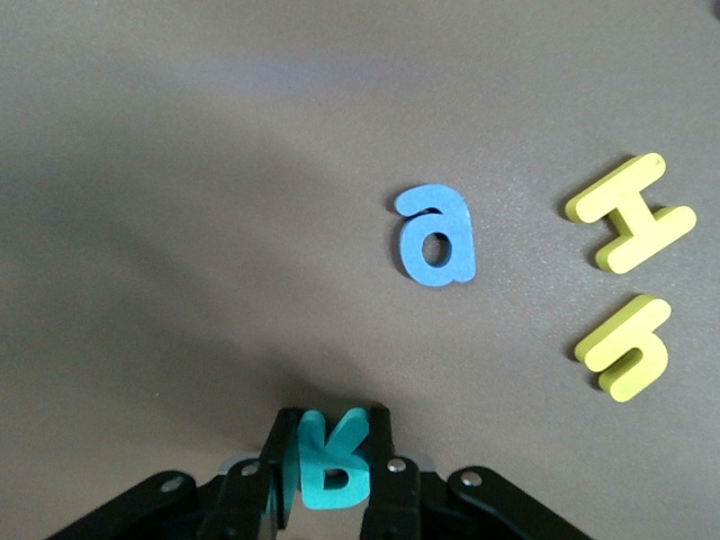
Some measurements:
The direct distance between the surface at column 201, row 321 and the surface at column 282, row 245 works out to 3.9cm.
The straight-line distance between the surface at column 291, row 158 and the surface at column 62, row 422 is 12.7cm.
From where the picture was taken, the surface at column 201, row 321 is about 15.2cm away.
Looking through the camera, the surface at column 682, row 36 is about 14.2cm away.
